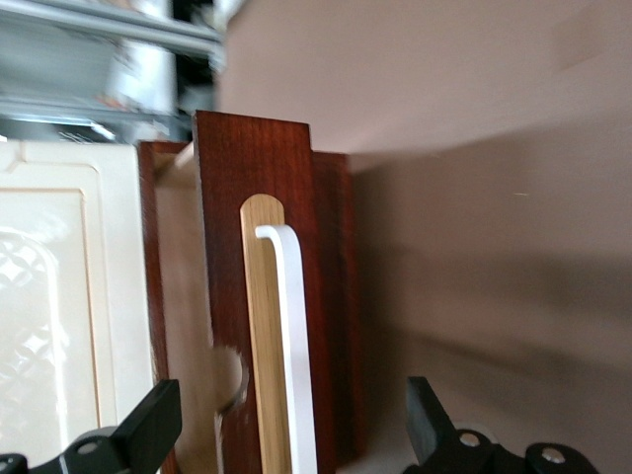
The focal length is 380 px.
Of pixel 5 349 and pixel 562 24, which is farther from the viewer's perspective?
pixel 5 349

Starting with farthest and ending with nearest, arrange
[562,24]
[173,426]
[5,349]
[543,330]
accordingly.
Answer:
[5,349]
[543,330]
[562,24]
[173,426]

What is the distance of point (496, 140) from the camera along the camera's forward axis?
0.260 metres

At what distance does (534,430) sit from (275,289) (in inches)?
7.75

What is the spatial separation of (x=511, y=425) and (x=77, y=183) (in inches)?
14.37

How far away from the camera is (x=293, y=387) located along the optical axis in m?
0.218

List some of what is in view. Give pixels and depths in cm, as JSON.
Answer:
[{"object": "handle", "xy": [291, 346], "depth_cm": 21.7}]

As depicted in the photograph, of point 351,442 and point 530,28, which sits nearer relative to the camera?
point 530,28

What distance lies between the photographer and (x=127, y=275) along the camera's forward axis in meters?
0.309

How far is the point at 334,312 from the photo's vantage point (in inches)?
16.10

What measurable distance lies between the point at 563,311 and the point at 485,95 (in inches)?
5.94

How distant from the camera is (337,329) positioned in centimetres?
41.1

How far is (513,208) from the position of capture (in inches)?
9.96

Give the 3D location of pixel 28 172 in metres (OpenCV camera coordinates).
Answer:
(-0.210, -0.051, 0.275)

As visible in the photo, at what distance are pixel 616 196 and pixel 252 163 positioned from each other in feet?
0.679

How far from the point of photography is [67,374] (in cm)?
28.8

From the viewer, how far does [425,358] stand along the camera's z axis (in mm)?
333

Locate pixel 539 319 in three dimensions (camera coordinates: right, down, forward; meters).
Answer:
(0.142, 0.050, 0.245)
